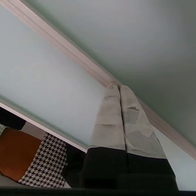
Query: At what distance from the camera does point (49, 162) appear?
Result: 0.836 meters
Query: How far back from the lens is point (6, 166)?
Result: 0.740 meters
Query: So how far away from us is point (7, 133) in this picture?
Result: 0.820 meters
Query: What's the distance to point (21, 182) from the camera position?
Result: 0.744 meters
Query: Tell me the distance from the camera to point (60, 170).
Result: 0.850 meters
